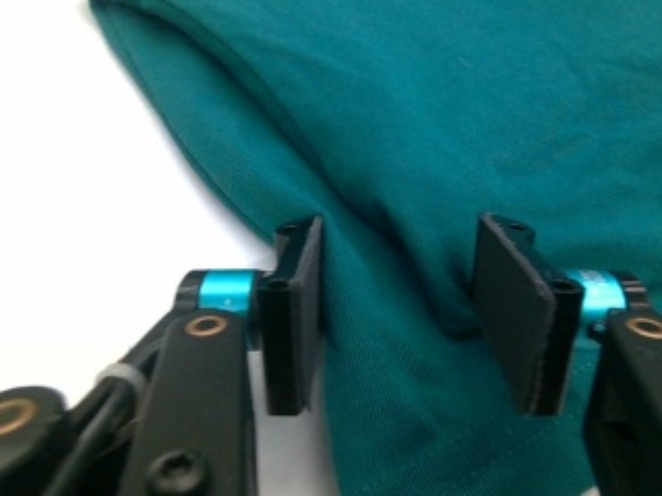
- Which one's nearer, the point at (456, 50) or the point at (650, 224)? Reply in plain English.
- Of the point at (456, 50) and the point at (650, 224), the lower depth value goes to the point at (650, 224).
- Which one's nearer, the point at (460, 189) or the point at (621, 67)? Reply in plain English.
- Of the point at (460, 189) and the point at (621, 67), the lower depth value goes to the point at (460, 189).
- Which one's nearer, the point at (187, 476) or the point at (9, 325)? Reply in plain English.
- Of the point at (187, 476) and the point at (9, 325), the lower depth value goes to the point at (187, 476).
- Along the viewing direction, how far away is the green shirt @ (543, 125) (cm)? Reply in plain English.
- Looking through the camera, the green shirt @ (543, 125) is about 12.4 cm away.
